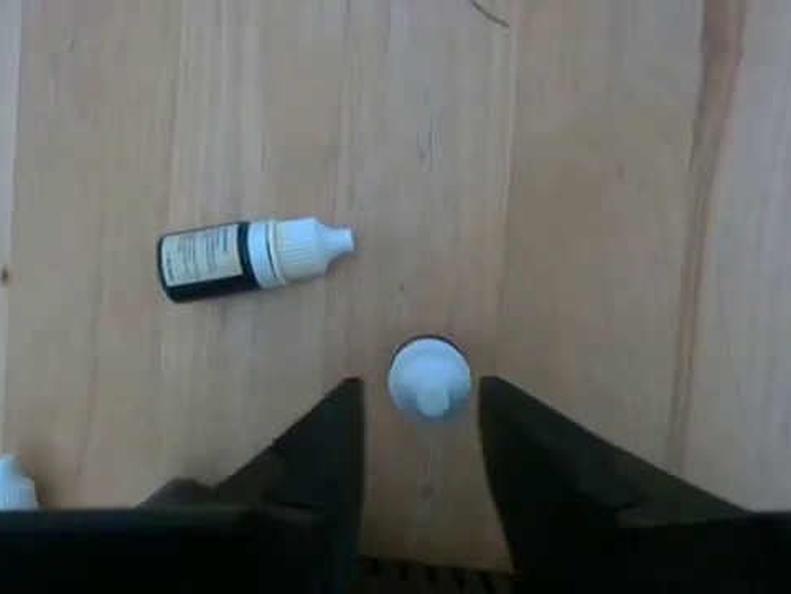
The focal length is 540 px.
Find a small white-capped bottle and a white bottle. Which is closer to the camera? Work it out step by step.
Small white-capped bottle: at (241, 256), depth ≈ 12.5 cm
White bottle: at (427, 378), depth ≈ 10.2 cm
Depths: 10.2 < 12.5
Closer to the camera: white bottle
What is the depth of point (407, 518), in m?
0.138
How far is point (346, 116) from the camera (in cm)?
13.9
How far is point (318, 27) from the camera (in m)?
0.139
